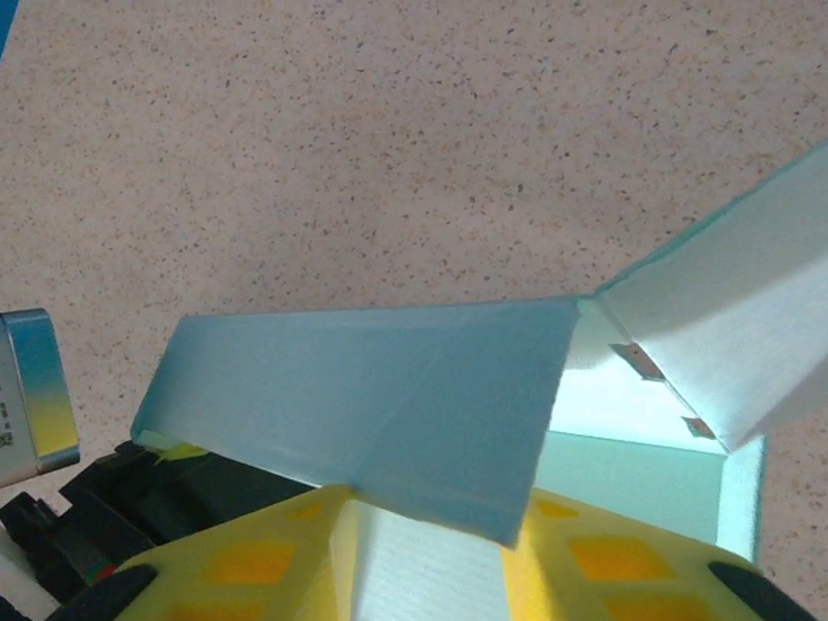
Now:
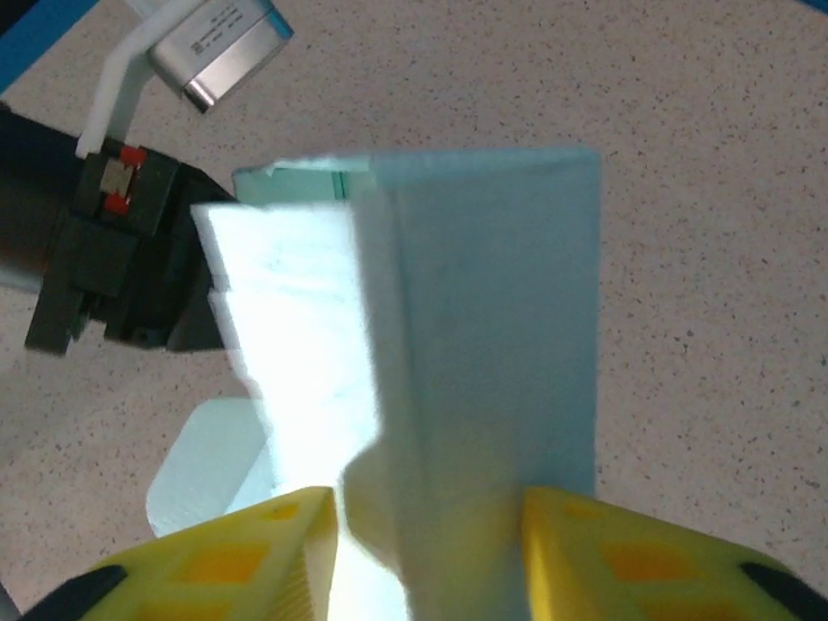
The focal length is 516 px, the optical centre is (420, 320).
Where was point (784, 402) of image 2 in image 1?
out of view
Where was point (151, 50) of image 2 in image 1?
moved
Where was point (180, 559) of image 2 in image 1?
on the gripper
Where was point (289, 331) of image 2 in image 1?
moved
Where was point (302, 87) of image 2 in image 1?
[241, 136]
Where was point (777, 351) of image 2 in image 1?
out of view
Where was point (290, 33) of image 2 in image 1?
moved
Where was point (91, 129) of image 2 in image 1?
moved
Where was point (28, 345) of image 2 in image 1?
moved
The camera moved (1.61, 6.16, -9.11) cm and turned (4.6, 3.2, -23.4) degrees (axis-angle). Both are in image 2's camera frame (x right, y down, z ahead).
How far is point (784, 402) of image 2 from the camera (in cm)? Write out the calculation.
In image 1: out of view, so can't triangulate
Estimated depth: about 31.2 cm
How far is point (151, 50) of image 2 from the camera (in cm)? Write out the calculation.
In image 1: it moved, so can't triangulate
Estimated depth: about 15.7 cm
